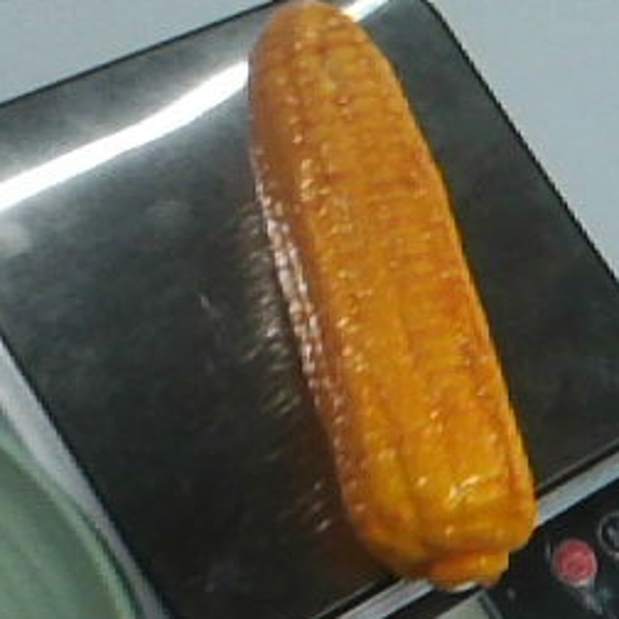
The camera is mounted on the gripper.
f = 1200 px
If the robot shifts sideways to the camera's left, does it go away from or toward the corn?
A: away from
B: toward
A
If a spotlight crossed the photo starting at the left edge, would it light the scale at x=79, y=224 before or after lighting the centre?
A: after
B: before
B
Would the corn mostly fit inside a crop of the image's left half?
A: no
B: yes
A
